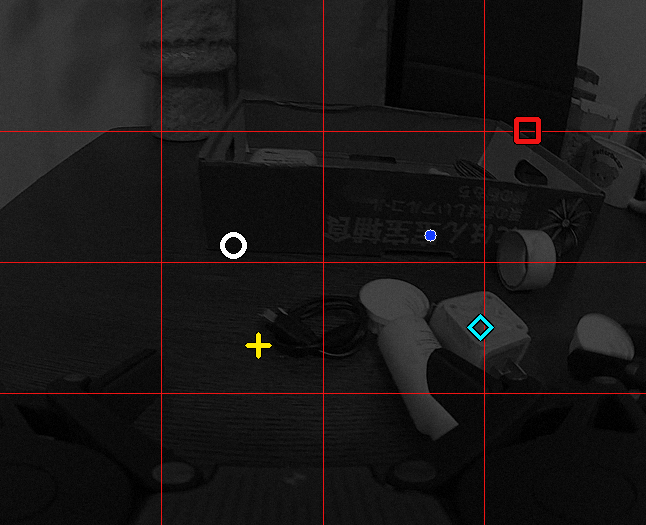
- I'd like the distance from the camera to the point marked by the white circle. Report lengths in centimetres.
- approx. 30.0 centimetres
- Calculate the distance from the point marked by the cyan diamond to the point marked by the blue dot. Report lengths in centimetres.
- approx. 11.5 centimetres
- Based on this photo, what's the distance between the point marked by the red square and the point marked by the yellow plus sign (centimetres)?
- approx. 48.8 centimetres
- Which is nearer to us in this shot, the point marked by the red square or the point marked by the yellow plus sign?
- the point marked by the yellow plus sign
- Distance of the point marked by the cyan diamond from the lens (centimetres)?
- approx. 20.3 centimetres
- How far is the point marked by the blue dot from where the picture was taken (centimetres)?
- approx. 30.4 centimetres
